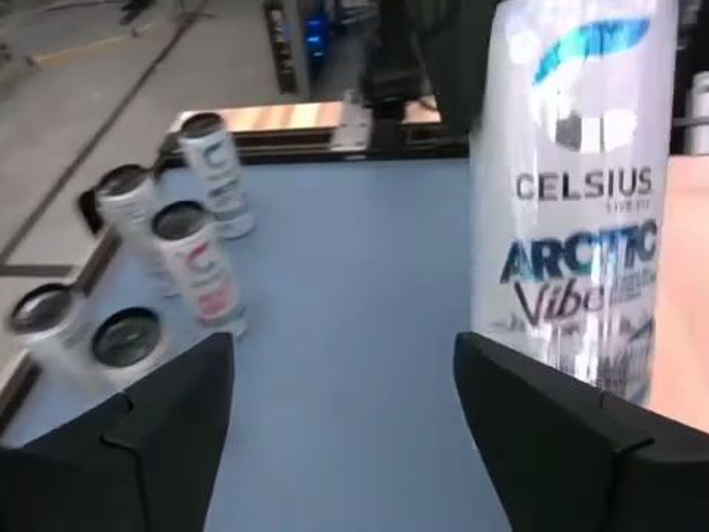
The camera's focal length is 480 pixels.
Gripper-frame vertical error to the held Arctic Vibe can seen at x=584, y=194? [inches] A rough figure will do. 1 in up.
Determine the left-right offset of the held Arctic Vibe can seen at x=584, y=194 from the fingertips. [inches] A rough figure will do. 4 in to the right.
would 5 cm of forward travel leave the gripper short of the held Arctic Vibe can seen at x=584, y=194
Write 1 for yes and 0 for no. 1
